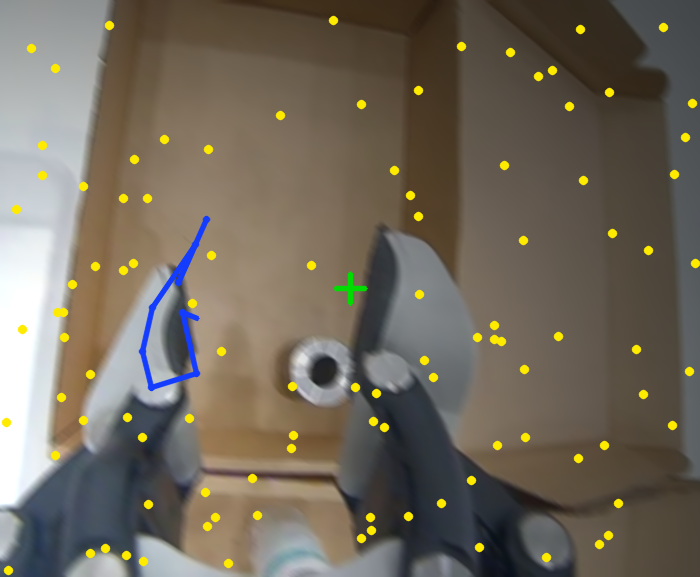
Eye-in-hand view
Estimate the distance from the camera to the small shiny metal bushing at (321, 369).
It's roughly 27.1 centimeters from the lens.

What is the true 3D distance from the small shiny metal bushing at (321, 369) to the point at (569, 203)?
24.3 centimeters or so.

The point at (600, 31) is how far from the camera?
Approximately 36.0 centimeters.

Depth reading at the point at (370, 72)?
The point at (370, 72) sits about 34.8 centimeters away.

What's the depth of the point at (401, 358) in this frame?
Looks like 9.5 centimeters.

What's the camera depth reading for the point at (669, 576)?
I'd estimate 37.8 centimeters.

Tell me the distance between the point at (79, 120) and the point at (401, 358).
It comes to 30.1 centimeters.

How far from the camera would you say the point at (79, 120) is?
It's 28.7 centimeters away.

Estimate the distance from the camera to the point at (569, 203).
37.6 centimeters from the camera.

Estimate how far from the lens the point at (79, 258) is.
22.2 centimeters.

